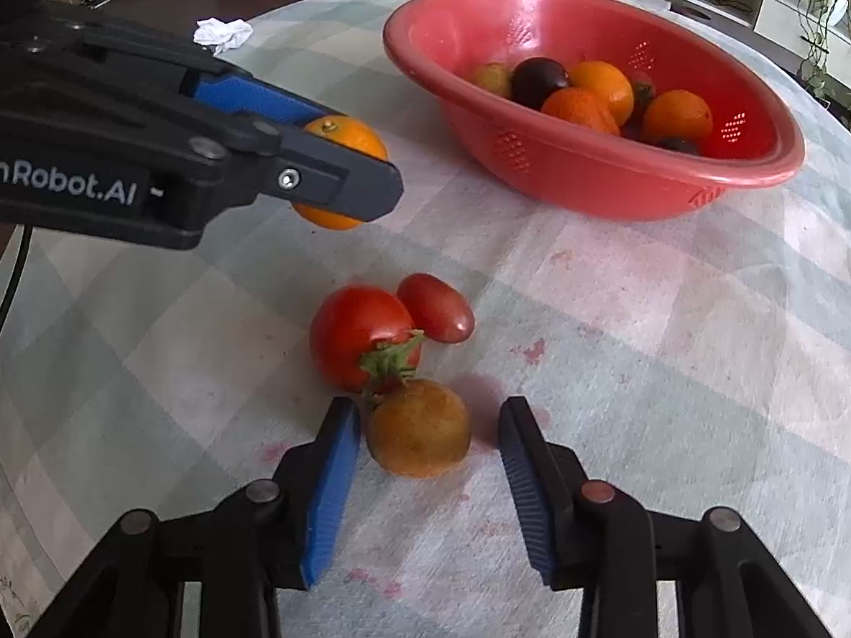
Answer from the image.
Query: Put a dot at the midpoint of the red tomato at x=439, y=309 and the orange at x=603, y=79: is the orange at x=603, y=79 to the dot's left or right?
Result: right
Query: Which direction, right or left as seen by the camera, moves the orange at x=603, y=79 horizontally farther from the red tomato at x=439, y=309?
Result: right
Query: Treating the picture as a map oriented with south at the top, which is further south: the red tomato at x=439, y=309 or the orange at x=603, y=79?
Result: the orange
